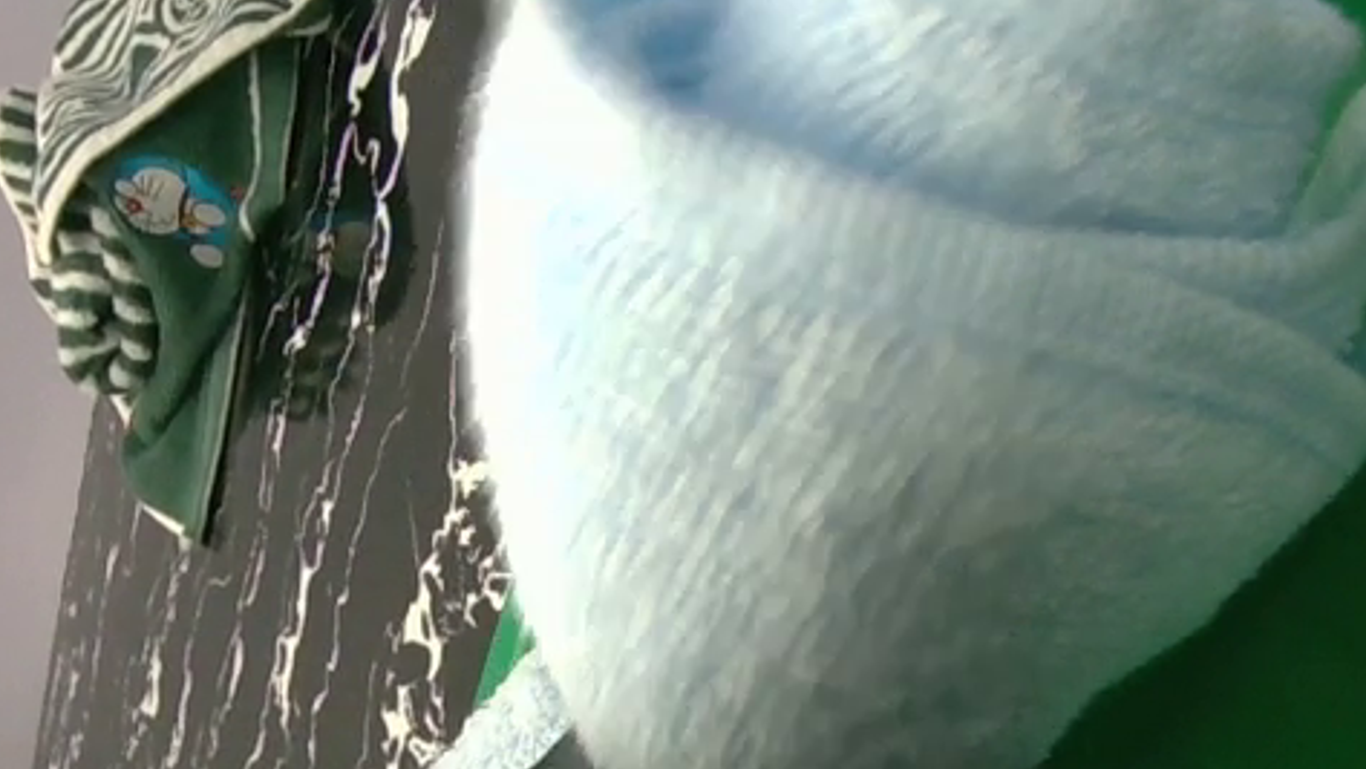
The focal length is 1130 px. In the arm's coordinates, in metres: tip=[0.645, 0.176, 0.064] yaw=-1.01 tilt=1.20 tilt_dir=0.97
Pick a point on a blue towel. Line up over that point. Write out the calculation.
Blue towel: at (929, 228)
Where the gripper would land: (989, 708)
Gap right in the picture ~ 0.062 m (measured parallel to the ground, though from here the point appears left of the landing spot)
Gap up in the picture ~ 0.031 m
Picture right, in the arm's axes = (cos(yaw), sin(yaw)) = (cos(-1.01), sin(-1.01)) = (0.532, -0.847)
Picture up, in the arm's axes = (-sin(yaw), cos(yaw)) = (0.847, 0.532)
Move = gap right * picture right + gap up * picture up = 0.062 * (0.532, -0.847) + 0.031 * (0.847, 0.532) = (0.059, -0.036) m
Goal = tip + move = (0.645, 0.176) + (0.059, -0.036) = (0.704, 0.140) m
Length of the move = sqrt(0.059**2 + (-0.036)**2) = 0.069 m
Lined up to begin with (within 0.02 m)? 0.069 >= 0.02, so no
